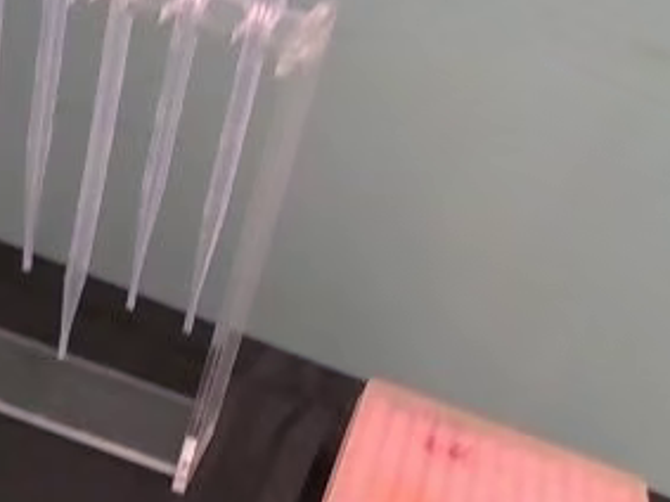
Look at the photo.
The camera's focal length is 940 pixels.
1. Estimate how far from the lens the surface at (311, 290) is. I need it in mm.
The depth is 814 millimeters.
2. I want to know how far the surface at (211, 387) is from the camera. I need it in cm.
36.4 centimeters from the camera.
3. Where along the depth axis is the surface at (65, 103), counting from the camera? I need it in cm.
It's about 77.4 centimeters away.
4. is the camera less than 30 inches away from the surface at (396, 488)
Yep
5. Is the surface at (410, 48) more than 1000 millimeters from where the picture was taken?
Nope
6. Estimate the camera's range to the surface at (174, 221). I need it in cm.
80.2 centimeters or so.
